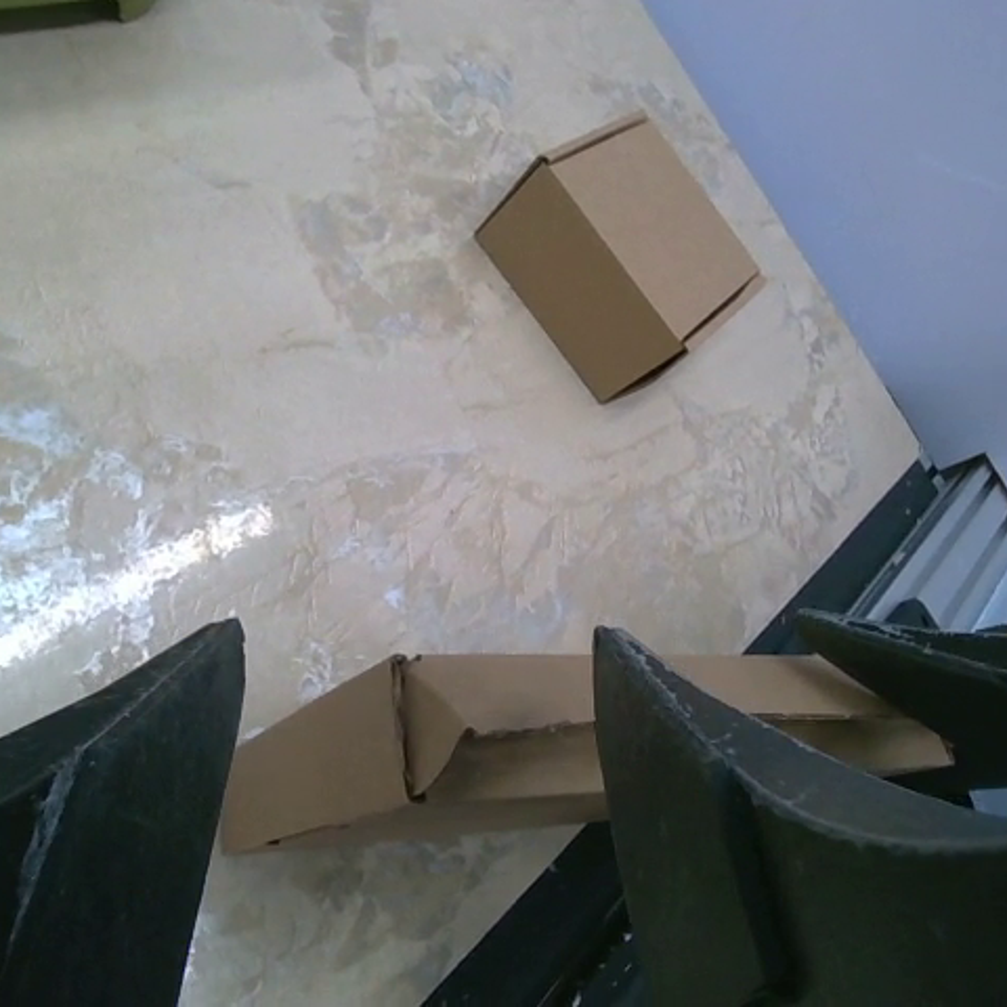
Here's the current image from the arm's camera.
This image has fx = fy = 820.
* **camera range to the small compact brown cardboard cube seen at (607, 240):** 37.8 cm
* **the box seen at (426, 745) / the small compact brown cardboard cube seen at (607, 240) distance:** 28.4 cm
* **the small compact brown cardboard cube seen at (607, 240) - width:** 11.4 cm
